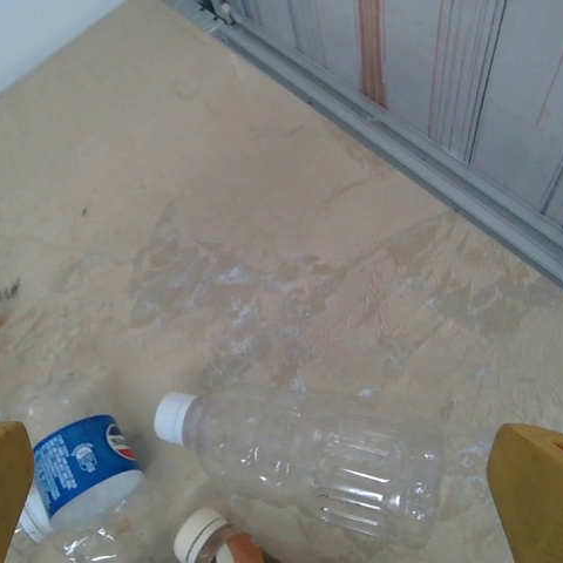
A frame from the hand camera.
- distance left right from fingers to the bottle at (359, 472)?
- right: 0.049 m
- Give the depth of the bottle at (359, 472) relative to the camera.
- 0.226 m
- up/down in my cam frame to face the bottle at (359, 472)
- down
